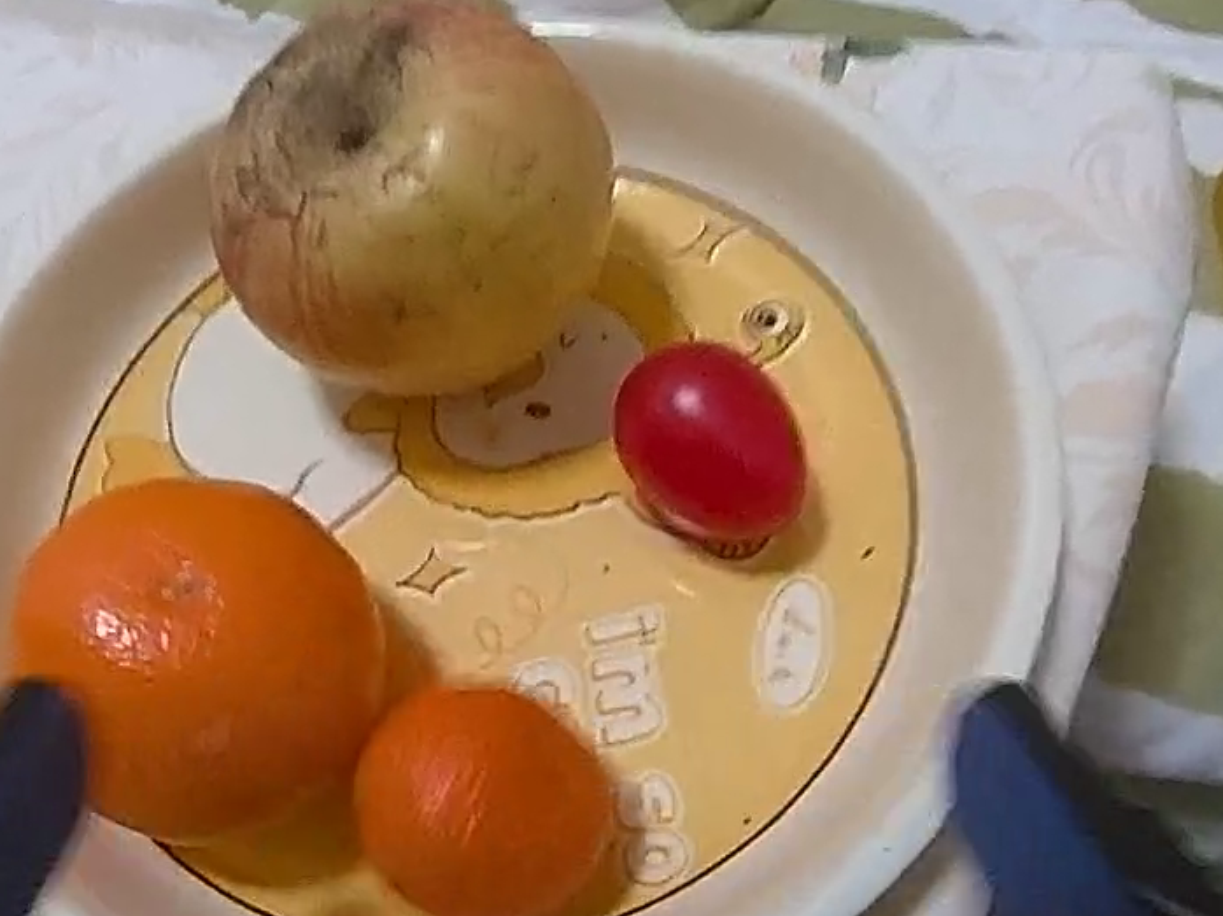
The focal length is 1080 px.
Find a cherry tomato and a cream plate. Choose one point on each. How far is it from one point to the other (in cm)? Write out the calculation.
Cherry tomato: at (712, 442), depth ≈ 16.4 cm
Cream plate: at (1001, 429), depth ≈ 15.4 cm
Gap in the image plane ≈ 4.5 cm
Depth gap = 16.4 − 15.4 = 1.0 cm
Total distance = √(gap in the image plane² + depth gap²) = √(4.5² + 1.0²) = 4.6 cm
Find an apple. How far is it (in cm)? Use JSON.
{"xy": [414, 184], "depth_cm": 15.9}
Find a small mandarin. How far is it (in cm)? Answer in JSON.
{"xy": [484, 818], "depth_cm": 13.1}
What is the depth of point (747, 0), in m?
0.55
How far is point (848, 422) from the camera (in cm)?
18.6
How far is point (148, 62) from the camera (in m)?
0.30
